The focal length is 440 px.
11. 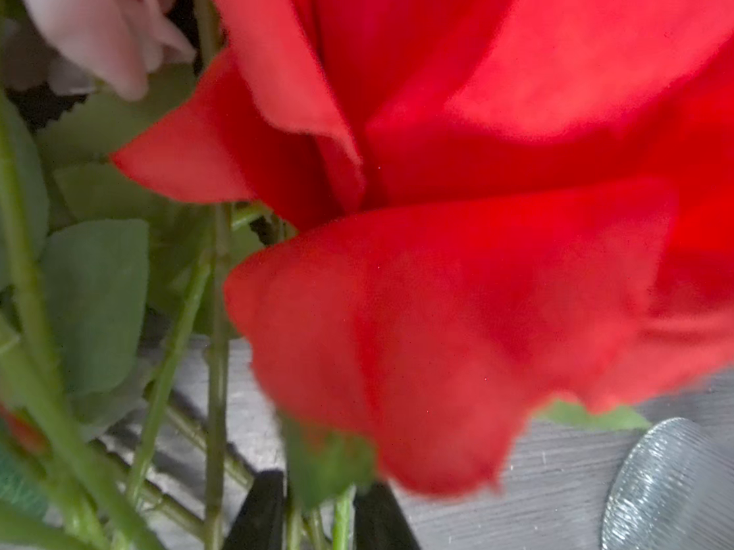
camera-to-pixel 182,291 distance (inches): 4
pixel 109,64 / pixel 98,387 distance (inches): 2
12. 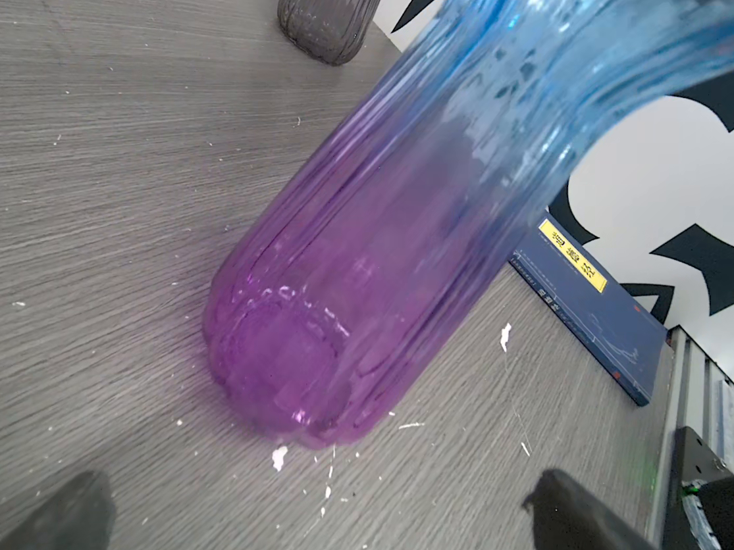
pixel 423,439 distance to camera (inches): 11
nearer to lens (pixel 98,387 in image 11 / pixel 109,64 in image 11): pixel 109,64 in image 11
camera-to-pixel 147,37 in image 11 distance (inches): 3
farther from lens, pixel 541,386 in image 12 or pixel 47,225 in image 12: pixel 541,386 in image 12
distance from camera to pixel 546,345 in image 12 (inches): 16
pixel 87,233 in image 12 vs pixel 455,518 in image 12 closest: pixel 87,233 in image 12
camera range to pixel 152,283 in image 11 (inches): 4
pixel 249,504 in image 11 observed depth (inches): 3
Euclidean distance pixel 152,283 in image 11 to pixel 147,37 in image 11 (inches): 2
